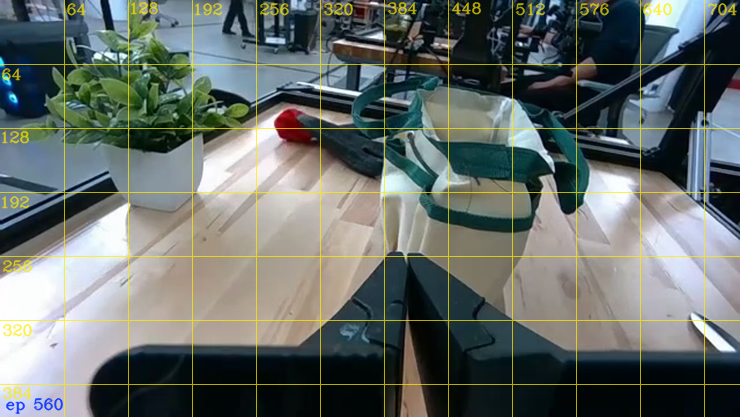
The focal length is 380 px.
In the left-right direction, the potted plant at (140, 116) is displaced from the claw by 198 mm to the left.
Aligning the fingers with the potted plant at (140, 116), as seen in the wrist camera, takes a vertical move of 25 mm up.
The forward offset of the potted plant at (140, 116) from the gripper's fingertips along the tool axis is 210 mm.
